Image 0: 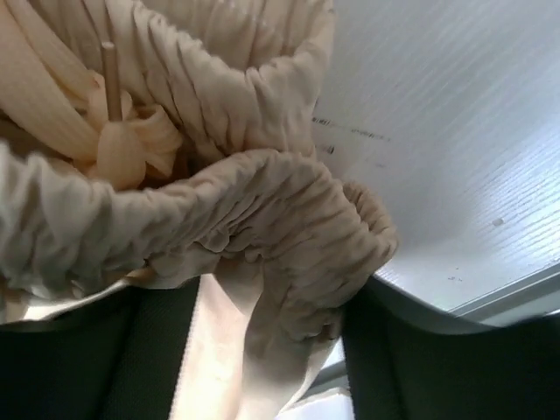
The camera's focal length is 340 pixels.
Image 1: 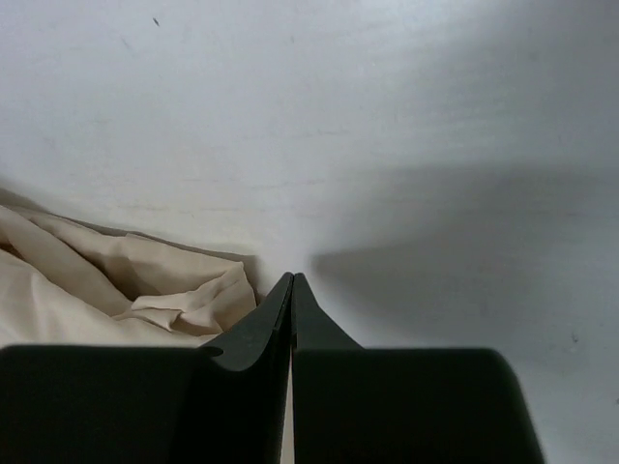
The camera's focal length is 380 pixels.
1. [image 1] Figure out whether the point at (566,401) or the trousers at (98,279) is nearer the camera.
The nearer to the camera, of the trousers at (98,279) and the point at (566,401), is the point at (566,401).
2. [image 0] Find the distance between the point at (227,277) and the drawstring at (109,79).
From the point at (227,277) to the drawstring at (109,79) it is 6.7 centimetres.
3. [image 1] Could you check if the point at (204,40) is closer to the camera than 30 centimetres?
Yes
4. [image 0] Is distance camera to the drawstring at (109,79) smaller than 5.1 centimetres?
No
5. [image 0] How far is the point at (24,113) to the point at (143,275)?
The direct distance between the point at (24,113) and the point at (143,275) works out to 4.5 centimetres.
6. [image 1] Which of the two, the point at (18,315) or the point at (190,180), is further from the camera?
Given the point at (18,315) and the point at (190,180), the farther one from the lens is the point at (18,315).
